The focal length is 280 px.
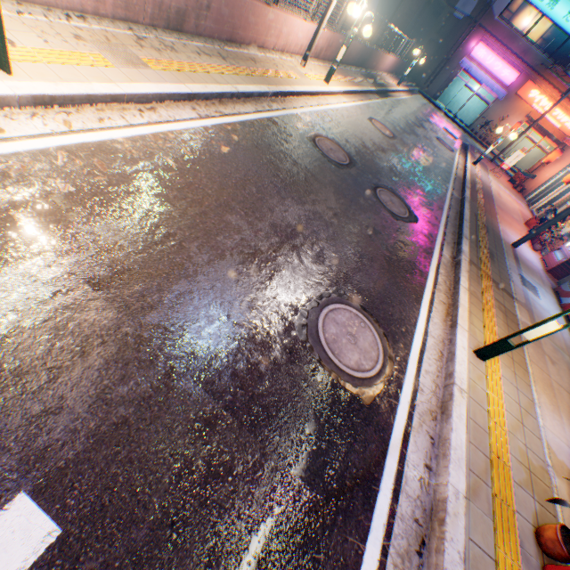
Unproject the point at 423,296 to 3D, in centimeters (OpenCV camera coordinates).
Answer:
(260, 21, 536)

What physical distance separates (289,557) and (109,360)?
205cm

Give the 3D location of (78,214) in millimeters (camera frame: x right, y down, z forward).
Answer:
(-2104, -723, 2908)

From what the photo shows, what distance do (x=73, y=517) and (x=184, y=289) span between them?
1874mm

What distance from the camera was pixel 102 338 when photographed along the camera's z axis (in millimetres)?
2363

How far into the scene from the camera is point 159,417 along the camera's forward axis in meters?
2.24

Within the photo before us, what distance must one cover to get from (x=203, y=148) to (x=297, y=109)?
458 centimetres

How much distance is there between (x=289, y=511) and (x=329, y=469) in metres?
0.53

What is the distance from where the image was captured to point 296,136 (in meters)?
6.81

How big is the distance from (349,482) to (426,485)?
1.00m

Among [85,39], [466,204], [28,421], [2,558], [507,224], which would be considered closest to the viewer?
[2,558]

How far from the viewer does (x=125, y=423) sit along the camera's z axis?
2113 millimetres

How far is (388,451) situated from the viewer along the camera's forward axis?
120 inches

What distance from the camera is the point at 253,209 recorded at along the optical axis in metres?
4.36

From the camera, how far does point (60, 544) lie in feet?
5.41

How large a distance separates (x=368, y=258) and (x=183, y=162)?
3.42m

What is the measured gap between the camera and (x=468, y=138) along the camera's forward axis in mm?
26156

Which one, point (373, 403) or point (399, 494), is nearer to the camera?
point (399, 494)

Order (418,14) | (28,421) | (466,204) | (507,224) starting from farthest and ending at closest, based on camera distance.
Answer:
(418,14) > (507,224) > (466,204) > (28,421)

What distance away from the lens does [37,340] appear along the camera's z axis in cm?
215

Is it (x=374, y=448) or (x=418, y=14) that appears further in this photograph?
(x=418, y=14)

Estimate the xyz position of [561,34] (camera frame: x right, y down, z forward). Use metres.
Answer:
(22.44, -20.34, 23.12)

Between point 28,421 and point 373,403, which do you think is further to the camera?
point 373,403
